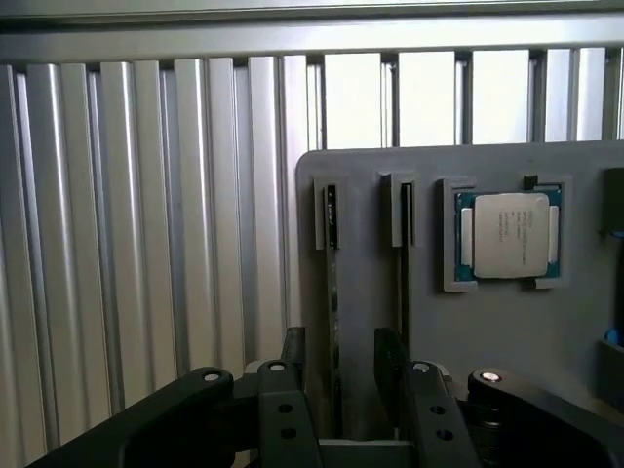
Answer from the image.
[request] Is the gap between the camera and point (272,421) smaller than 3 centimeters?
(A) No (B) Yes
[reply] (A)
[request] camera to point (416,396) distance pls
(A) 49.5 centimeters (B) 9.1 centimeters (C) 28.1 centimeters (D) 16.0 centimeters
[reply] (B)
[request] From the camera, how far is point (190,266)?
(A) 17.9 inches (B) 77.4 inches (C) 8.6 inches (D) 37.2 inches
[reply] (C)
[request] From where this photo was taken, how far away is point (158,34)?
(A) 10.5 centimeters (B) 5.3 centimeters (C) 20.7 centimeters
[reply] (C)
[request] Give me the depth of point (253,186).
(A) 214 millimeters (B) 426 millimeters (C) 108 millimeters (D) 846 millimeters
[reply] (A)
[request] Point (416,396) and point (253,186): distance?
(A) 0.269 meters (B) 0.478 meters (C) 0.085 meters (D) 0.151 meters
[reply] (D)
